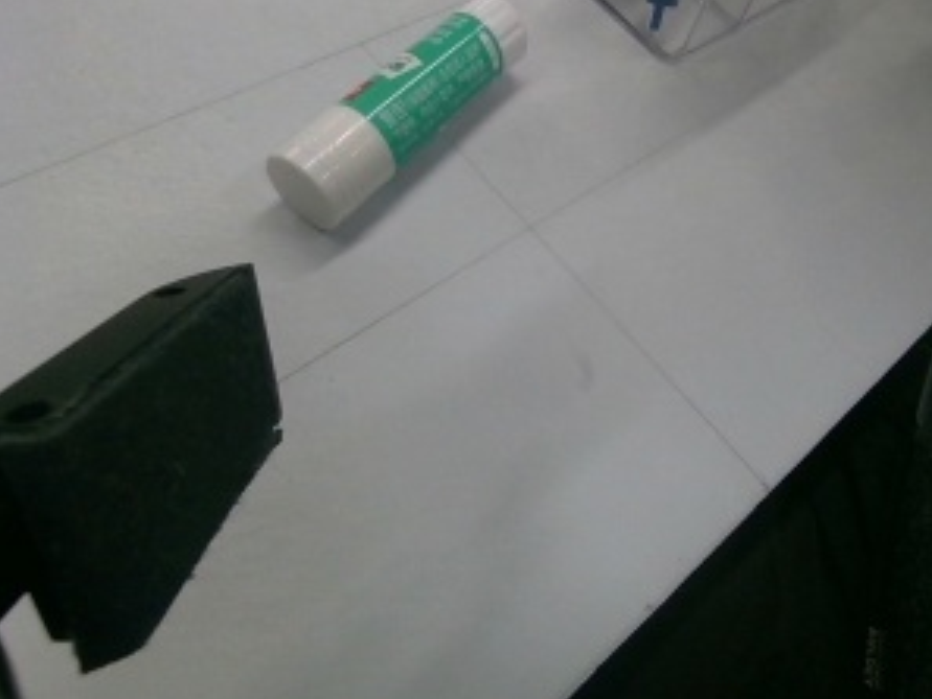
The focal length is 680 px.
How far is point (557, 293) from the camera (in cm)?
20.8
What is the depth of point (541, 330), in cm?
20.2
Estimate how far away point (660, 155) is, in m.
0.241
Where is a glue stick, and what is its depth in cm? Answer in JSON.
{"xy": [343, 158], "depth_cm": 18.6}
